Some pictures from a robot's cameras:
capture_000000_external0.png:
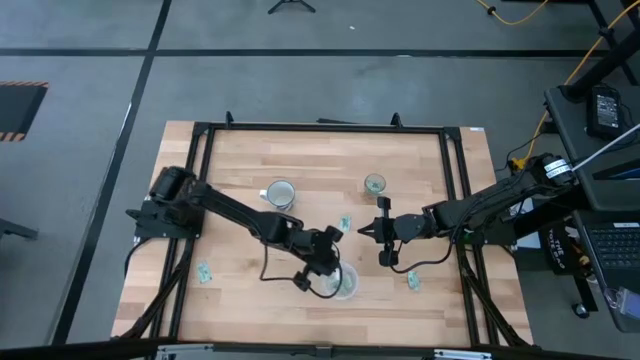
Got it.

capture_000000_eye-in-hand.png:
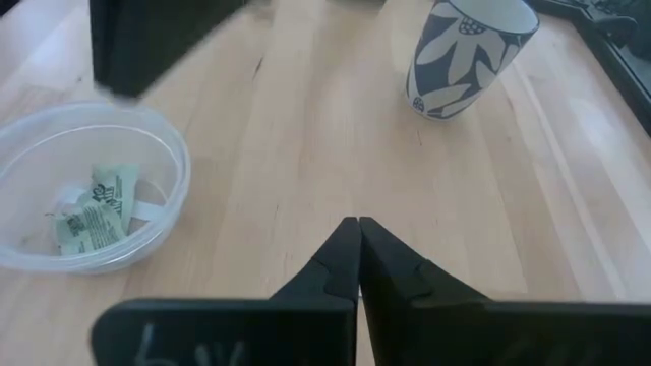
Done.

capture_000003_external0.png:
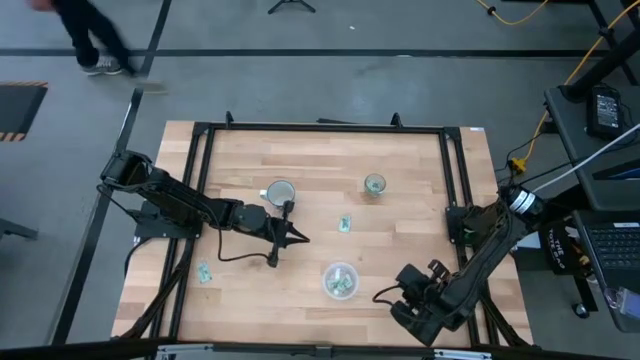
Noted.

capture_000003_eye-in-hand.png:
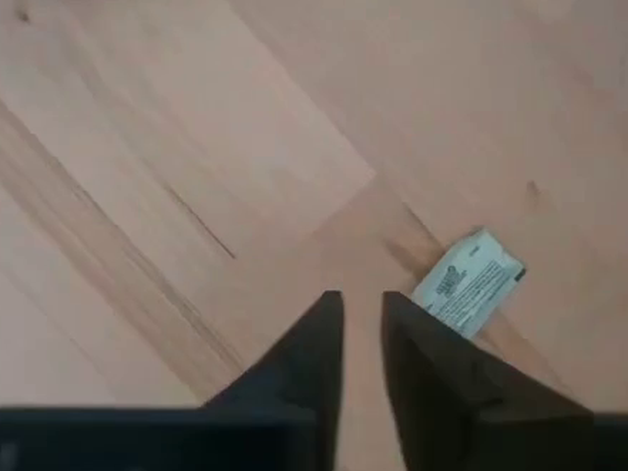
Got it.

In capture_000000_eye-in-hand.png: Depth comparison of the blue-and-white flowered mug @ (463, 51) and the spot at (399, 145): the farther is the spot at (399, 145).
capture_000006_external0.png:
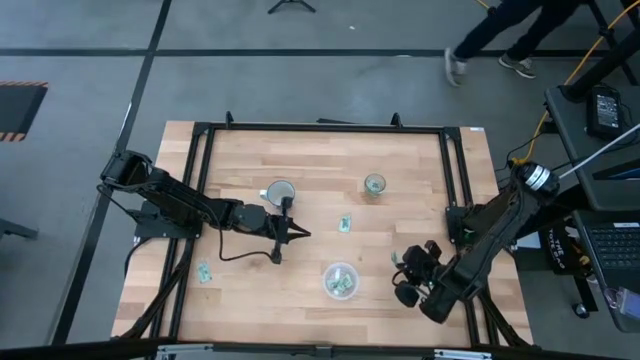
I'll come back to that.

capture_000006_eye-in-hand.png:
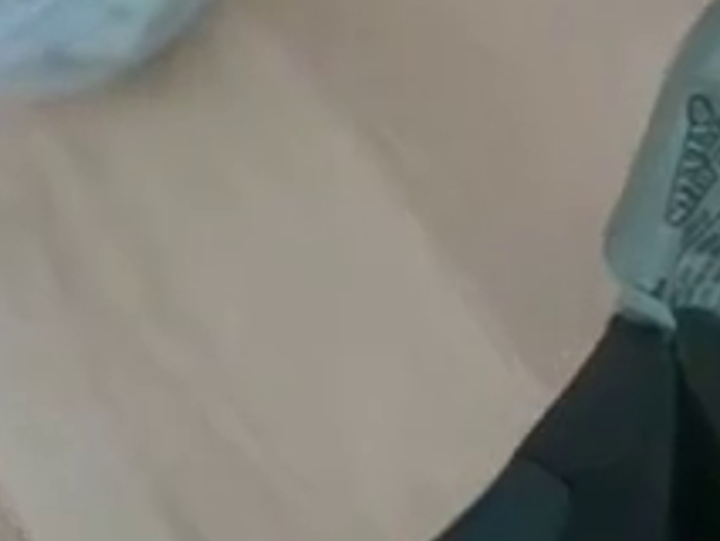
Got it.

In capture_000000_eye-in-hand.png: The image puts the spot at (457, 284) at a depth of 6.4 centimetres.
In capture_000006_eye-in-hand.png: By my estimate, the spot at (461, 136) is 22.1 centimetres from the camera.
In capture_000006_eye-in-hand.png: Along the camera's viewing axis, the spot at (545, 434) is 7.7 centimetres out.
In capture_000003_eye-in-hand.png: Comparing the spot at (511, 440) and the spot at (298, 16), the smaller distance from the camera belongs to the spot at (511, 440).
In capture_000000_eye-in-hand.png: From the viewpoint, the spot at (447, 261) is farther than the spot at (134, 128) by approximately 4.3 centimetres.
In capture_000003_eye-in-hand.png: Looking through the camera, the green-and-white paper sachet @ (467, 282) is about 19.3 centimetres away.
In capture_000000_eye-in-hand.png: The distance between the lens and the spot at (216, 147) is 26.4 centimetres.
